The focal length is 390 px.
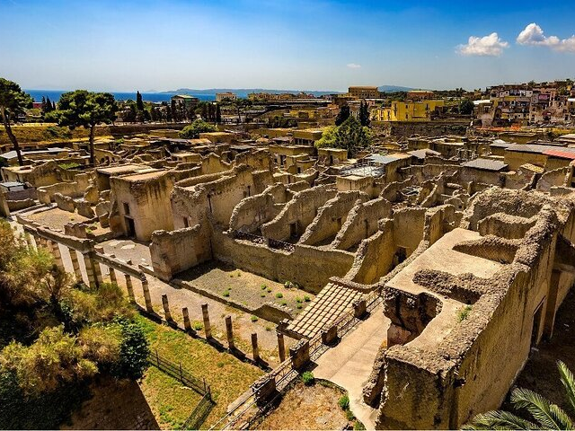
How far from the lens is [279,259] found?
22938mm

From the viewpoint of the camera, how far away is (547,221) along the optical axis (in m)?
13.7

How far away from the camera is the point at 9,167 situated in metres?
49.5

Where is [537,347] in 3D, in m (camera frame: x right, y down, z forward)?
(9.35, 4.92, 14.54)

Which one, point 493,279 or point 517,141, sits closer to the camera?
point 493,279

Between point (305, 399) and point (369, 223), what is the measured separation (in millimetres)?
14793

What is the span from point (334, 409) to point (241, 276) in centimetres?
1349

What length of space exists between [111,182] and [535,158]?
3686 centimetres

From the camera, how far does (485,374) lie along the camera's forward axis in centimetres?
1031

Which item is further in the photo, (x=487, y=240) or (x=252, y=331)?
(x=252, y=331)

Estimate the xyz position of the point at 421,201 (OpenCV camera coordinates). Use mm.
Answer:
(10696, -1108, 31200)

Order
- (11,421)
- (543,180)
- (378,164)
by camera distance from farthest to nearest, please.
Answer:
(378,164) > (543,180) > (11,421)

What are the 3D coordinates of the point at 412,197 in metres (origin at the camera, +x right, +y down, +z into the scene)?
(10.38, -1.45, 32.46)

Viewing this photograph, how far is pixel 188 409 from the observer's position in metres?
15.0

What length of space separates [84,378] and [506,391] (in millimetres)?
14649

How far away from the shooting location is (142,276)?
21.8 meters

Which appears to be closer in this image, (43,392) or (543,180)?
(43,392)

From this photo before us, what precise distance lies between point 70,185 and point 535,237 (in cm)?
4491

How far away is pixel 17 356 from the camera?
44.5ft

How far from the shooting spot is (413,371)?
8618mm

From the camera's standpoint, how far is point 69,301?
1659 cm

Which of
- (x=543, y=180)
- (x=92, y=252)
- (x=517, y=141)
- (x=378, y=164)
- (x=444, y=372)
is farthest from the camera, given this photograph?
(x=517, y=141)

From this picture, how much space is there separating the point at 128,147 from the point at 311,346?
55117 millimetres
